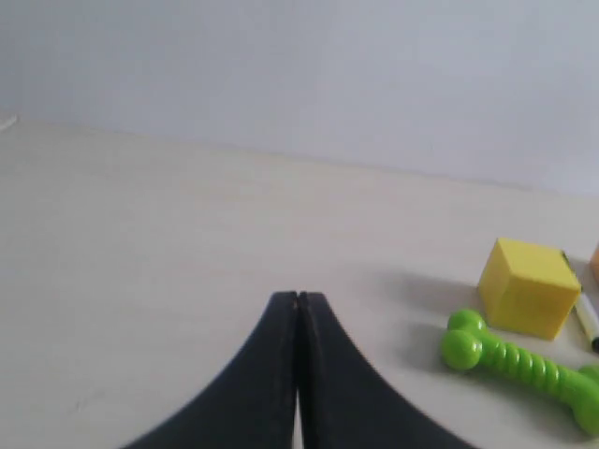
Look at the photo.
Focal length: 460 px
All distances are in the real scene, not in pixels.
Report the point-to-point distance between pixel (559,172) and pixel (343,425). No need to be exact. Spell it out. Seven hundred thirty-one millimetres.
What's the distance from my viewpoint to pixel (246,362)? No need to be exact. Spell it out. Eighty-two millimetres.
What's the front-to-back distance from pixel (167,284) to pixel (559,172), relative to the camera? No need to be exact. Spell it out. Two hundred seventy-three millimetres.
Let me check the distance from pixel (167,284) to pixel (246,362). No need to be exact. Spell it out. Three hundred fifty millimetres.
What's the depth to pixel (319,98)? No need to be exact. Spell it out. Six hundred thirty-five millimetres.
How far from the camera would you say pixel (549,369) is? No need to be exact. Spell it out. Three hundred fifty-six millimetres.
